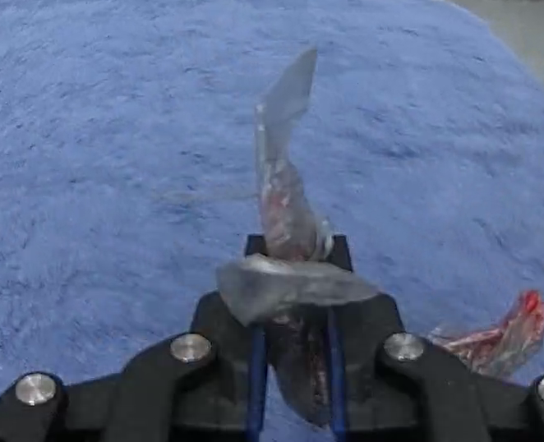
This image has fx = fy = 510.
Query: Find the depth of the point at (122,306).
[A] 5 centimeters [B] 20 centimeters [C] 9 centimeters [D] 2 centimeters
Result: [B]
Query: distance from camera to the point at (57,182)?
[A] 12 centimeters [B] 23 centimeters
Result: [B]
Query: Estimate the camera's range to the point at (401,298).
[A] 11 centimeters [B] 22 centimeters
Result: [B]
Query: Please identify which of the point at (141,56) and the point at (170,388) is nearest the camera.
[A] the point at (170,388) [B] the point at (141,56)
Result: [A]
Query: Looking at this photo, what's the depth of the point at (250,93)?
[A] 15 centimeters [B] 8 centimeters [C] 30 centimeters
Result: [C]
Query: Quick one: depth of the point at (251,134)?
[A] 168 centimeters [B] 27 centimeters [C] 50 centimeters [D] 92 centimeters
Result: [B]
